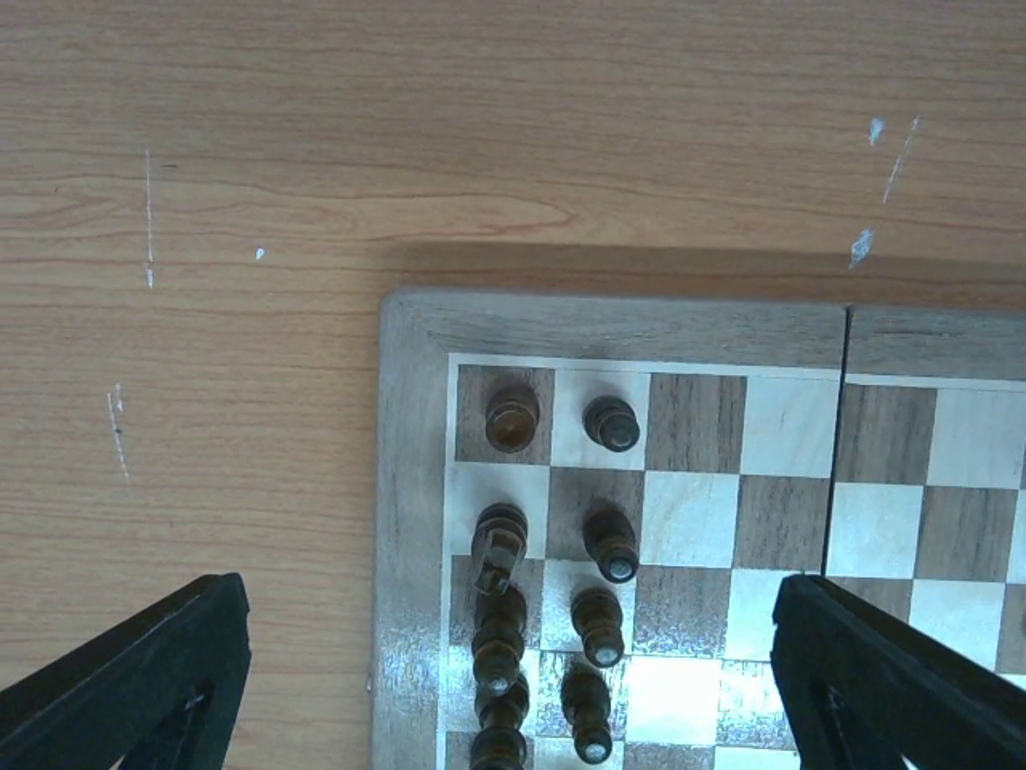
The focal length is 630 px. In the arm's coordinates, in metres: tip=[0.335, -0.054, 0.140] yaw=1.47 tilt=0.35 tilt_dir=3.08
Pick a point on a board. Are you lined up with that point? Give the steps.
Board: pixel (743, 488)
Spot straight below the gripper: (516, 470)
Gap right in the image: about 0.071 m
Gap up in the image: about -0.006 m
Image right, in the arm's axes = (cos(yaw), sin(yaw)) = (cos(1.47), sin(1.47)) = (0.101, 0.995)
Image up, in the arm's axes = (-sin(yaw), cos(yaw)) = (-0.995, 0.101)
Move = gap right * image right + gap up * image up = 0.071 * (0.101, 0.995) + (-0.006) * (-0.995, 0.101) = (0.013, 0.070) m
Target = tip + move = (0.335, -0.054) + (0.013, 0.070) = (0.348, 0.016) m
Length of the move = sqrt(0.013^2 + 0.070^2) = 0.071 m
Lined up (within 0.02 m)? 0.071 >= 0.02, so no
